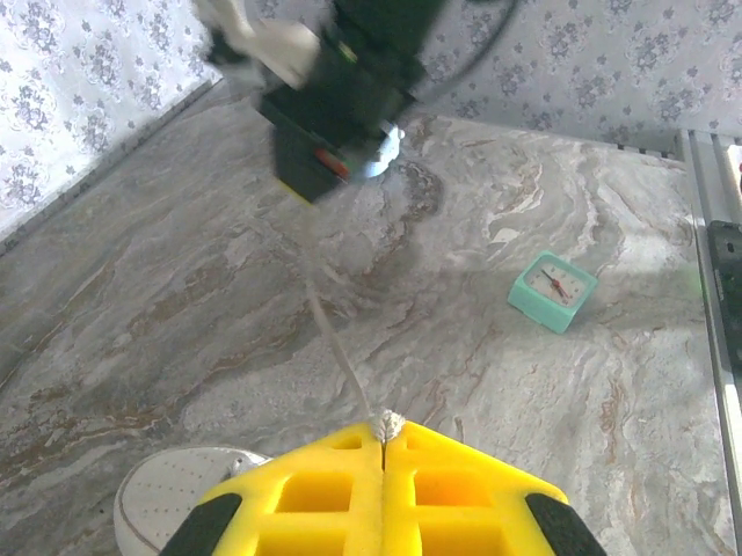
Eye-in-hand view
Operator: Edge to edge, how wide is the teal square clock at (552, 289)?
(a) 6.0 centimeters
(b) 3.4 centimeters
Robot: a
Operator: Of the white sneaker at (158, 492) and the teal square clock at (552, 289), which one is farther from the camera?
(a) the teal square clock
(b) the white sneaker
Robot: a
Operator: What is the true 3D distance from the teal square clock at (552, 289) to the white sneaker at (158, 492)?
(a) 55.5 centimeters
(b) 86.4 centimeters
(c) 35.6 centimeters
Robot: c
